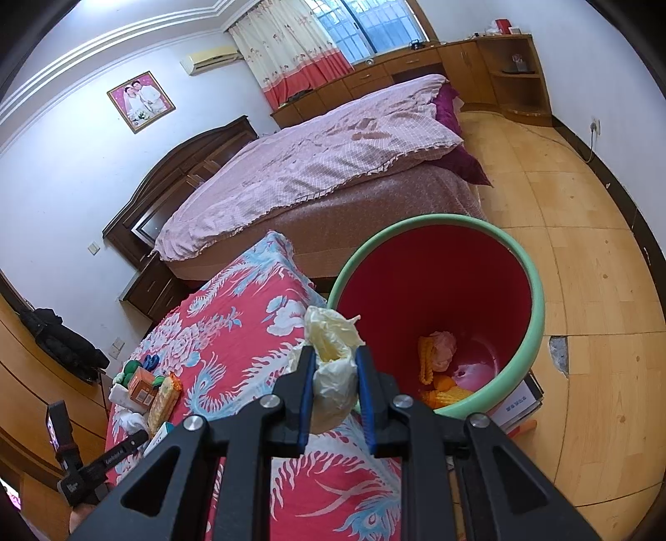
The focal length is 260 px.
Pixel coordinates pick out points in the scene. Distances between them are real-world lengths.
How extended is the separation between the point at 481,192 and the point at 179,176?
7.977ft

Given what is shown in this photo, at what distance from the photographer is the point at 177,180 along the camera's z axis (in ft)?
6.24

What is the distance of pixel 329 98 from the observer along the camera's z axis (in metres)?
2.42

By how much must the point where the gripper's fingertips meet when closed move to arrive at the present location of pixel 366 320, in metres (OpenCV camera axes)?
(0.044, 0.008, 0.231)

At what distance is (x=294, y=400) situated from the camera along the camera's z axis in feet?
0.27

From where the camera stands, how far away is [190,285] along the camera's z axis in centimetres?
170.6

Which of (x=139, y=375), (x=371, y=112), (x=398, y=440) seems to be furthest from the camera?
(x=371, y=112)

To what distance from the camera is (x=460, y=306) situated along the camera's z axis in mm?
377

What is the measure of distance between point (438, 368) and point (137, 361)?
23.09 inches

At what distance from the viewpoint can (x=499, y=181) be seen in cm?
105.5

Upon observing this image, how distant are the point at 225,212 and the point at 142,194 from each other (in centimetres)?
135.1

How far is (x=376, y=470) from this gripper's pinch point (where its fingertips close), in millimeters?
100

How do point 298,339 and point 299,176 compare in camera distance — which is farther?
point 299,176

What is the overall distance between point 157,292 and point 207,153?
1531mm

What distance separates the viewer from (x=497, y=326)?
34.0 cm

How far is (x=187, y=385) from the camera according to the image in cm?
29.3

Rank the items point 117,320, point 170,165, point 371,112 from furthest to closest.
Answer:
point 170,165 → point 117,320 → point 371,112

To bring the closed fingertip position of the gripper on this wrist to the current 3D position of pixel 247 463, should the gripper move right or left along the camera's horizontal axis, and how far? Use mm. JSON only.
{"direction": "left", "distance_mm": 23}

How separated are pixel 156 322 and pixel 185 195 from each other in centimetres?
115.7

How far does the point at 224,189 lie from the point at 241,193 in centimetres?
61.7

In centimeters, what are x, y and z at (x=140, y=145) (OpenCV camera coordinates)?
(-178.5, -132.0, 155.3)

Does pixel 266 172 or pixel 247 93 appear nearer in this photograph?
pixel 266 172

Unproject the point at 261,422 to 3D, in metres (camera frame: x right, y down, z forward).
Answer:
(-0.022, 0.040, 0.068)

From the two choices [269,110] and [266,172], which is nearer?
[266,172]

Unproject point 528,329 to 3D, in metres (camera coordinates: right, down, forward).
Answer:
(0.149, 0.031, 0.153)

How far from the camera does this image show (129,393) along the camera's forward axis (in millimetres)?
278

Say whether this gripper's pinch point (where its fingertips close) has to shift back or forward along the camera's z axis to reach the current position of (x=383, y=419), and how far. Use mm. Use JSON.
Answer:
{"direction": "back", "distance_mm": 56}
